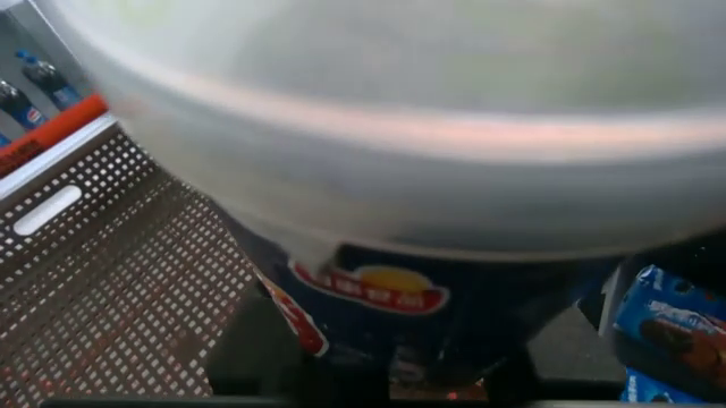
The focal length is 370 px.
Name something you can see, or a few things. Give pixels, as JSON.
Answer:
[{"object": "can", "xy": [374, 296]}]

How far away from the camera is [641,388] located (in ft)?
1.480

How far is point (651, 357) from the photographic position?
0.528m

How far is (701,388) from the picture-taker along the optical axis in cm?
49.3
